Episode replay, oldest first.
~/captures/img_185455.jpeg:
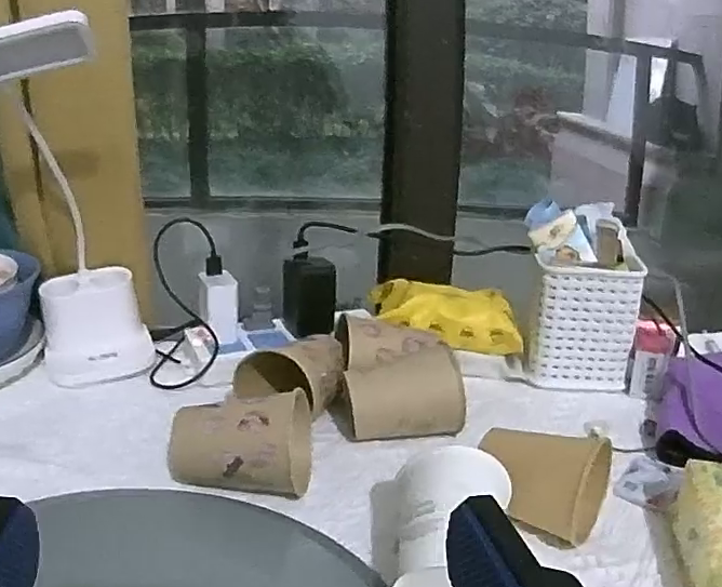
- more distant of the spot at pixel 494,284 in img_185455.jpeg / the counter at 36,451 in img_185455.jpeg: the spot at pixel 494,284 in img_185455.jpeg
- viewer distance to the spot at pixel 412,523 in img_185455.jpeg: 33.9 centimeters
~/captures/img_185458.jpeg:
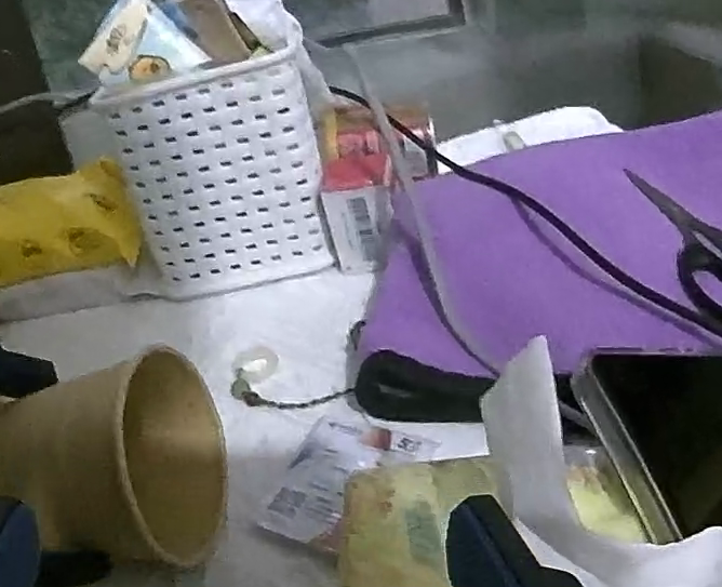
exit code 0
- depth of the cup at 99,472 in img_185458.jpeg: 16.8 centimeters
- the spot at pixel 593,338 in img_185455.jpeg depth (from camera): 56.8 centimeters
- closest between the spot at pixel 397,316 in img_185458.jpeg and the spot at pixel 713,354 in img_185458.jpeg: the spot at pixel 713,354 in img_185458.jpeg
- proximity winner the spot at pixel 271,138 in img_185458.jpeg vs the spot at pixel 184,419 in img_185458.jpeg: the spot at pixel 184,419 in img_185458.jpeg
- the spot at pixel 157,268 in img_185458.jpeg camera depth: 34.9 centimeters
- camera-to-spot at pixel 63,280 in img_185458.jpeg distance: 33.8 centimeters
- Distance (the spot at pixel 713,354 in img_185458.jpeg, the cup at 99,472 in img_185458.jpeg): 20.0 centimeters
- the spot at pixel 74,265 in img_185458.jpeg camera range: 33.5 centimeters
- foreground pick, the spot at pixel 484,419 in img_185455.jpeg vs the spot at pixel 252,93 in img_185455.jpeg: the spot at pixel 484,419 in img_185455.jpeg
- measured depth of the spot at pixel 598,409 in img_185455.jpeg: 55.6 centimeters
